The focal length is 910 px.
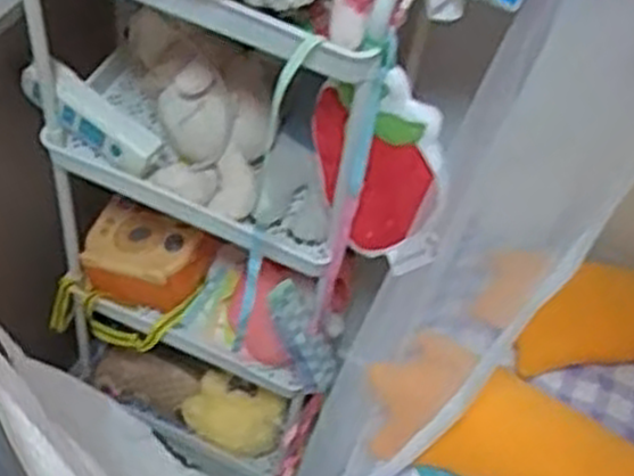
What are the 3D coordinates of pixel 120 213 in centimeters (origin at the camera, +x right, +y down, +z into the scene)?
(-27.5, -3.4, 125.3)

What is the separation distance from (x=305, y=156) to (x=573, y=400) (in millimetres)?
388

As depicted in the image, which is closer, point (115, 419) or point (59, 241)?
point (115, 419)

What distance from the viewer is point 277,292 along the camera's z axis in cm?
102.5

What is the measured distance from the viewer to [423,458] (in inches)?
31.37

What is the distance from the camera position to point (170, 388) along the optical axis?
1.429 meters

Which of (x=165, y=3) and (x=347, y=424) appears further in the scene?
(x=347, y=424)

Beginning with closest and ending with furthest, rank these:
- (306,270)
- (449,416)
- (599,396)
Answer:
(449,416) → (599,396) → (306,270)

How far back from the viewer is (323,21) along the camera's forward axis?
2.544 ft

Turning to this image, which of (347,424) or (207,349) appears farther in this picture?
(207,349)

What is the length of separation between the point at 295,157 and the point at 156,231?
0.906 feet

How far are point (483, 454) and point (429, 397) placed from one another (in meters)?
0.074

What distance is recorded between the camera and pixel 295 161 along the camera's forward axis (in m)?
1.028

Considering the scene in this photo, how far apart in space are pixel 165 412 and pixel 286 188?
1.842ft

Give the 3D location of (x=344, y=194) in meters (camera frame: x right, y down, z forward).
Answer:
(0.026, -0.042, 0.868)

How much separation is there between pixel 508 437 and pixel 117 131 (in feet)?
1.737

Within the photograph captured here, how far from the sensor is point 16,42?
3.128ft

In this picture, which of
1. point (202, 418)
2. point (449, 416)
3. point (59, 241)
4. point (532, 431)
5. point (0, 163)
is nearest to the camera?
point (449, 416)

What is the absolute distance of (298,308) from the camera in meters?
1.013

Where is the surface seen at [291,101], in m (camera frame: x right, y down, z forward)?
(-0.028, -0.152, 1.011)

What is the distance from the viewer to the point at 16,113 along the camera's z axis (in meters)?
1.037

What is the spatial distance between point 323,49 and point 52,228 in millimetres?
589

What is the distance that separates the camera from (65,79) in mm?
995
